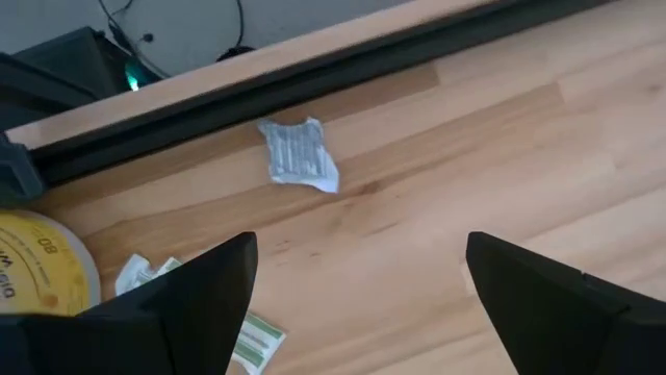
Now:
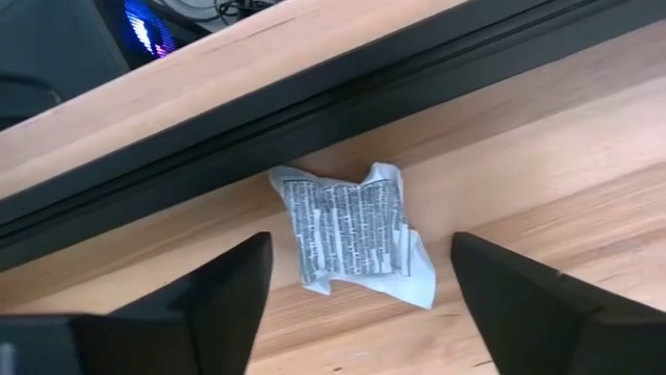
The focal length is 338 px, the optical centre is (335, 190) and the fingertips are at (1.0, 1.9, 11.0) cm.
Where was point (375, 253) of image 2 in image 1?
[308, 163]
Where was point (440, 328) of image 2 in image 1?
[344, 213]
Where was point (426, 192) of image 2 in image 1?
[335, 134]
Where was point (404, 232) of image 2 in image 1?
[322, 152]
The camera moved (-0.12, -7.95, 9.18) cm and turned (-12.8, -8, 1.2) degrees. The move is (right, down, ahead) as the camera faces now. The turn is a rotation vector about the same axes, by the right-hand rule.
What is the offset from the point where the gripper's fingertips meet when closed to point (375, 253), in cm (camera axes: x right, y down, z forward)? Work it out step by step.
In image 1: (308, 163)
Lens distortion: small
With the camera's turn undone = (308, 163) rotated by (12.8, 8, -1.2) degrees = (354, 84)
Shift in y = 84 − 253 = -169 px
Pixels from centre = 84 − 190 = -106 px
Depth = (focal length × move down − pixels from centre × move ahead) / shift = (338 × (-7.95) − (-106) × 9.18) / (-169) = (-2687.1 − (-973.08)) / (-169) = -1714.02 / (-169) = 10.1 cm
Right of the camera = (x − centre x) × depth / focal length = (375 − 335) × 10.1 / 338 = 1.2 cm
Down from the camera = (y − centre y) × depth / focal length = (253 − 190) × 10.1 / 338 = 1.9 cm
From the fingertips = (right, down, depth) − fingertips = (1.2, 1.9, 10.1) − (1.0, 1.9, 11.0) = (0.2, 0.0, -0.9) cm
Between the fingers? yes
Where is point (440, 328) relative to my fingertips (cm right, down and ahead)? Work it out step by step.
In image 1: (344, 213)
Lens distortion: small
With the camera's turn undone = (344, 213) rotated by (12.8, 8, -1.2) degrees = (392, 136)
Shift in y = 136 − 328 = -192 px
Pixels from centre = 136 − 190 = -54 px
Depth = (focal length × move down − pixels from centre × move ahead) / shift = (338 × (-7.95) − (-54) × 9.18) / (-192) = (-2687.1 − (-495.72)) / (-192) = -2191.38 / (-192) = 11.4 cm
Right of the camera = (x − centre x) × depth / focal length = (440 − 335) × 11.4 / 338 = 3.5 cm
Down from the camera = (y − centre y) × depth / focal length = (328 − 190) × 11.4 / 338 = 4.7 cm
From the fingertips = (right, down, depth) − fingertips = (3.5, 4.7, 11.4) − (1.0, 1.9, 11.0) = (2.5, 2.8, 0.4) cm
Between the fingers? no
